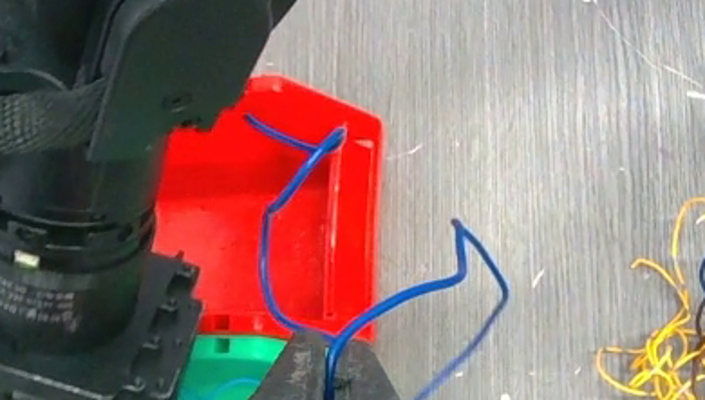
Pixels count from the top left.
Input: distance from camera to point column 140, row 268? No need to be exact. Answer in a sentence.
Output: Point column 140, row 268 appears at a camera distance of 25 cm.
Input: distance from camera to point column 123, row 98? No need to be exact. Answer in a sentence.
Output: Point column 123, row 98 appears at a camera distance of 17 cm.
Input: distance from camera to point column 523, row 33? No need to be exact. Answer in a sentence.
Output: Point column 523, row 33 appears at a camera distance of 44 cm.
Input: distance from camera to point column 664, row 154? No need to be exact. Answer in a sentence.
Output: Point column 664, row 154 appears at a camera distance of 40 cm.
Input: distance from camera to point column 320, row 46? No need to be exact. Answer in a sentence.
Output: Point column 320, row 46 appears at a camera distance of 46 cm.
